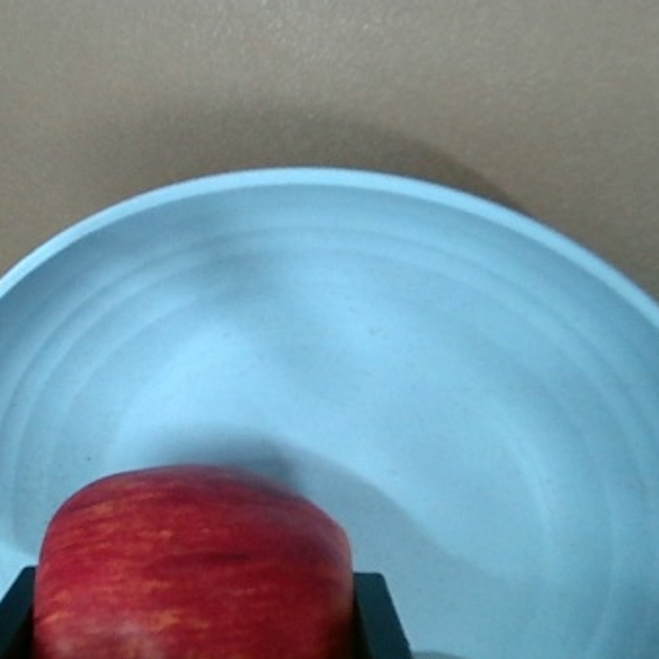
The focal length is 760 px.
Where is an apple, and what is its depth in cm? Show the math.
Pixel: (193, 609)
Endpoints: (34, 637), (351, 637)
Apparent size = 351 − 34 = 317 px
Physical size ≈ 5.5 cm
Distance from the camera = focal length × physical size / apparent size = 760 × 5.5 / 317 = 13.2 cm
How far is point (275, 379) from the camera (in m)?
0.180
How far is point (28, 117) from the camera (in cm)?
18.0
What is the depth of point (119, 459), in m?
0.194
